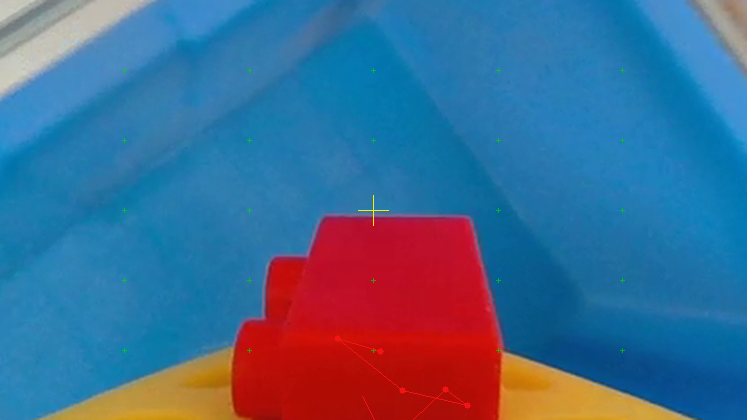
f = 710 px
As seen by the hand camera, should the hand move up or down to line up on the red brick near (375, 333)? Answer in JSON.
{"estimate": "up"}

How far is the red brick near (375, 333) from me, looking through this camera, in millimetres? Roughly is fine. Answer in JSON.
{"estimate_mm": 62}

